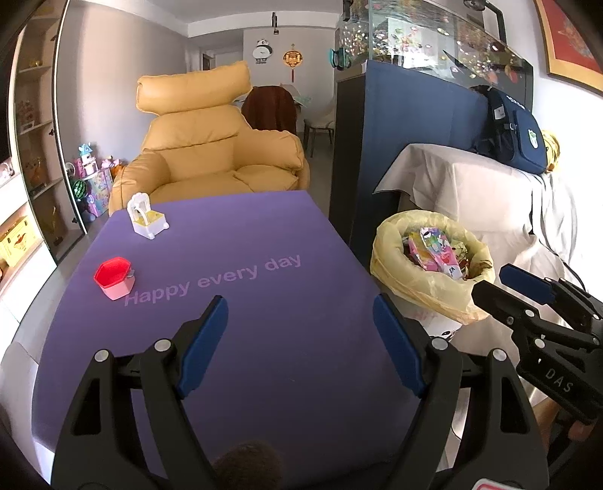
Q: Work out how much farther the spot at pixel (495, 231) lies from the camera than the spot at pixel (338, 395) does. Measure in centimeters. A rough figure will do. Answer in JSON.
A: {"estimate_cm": 37}
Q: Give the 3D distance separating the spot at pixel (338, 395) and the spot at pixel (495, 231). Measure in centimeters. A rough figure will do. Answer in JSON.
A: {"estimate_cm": 75}
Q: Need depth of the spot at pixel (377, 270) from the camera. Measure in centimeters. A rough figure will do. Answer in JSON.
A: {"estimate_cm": 37}
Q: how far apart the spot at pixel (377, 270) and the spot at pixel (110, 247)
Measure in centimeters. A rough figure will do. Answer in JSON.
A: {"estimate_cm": 52}
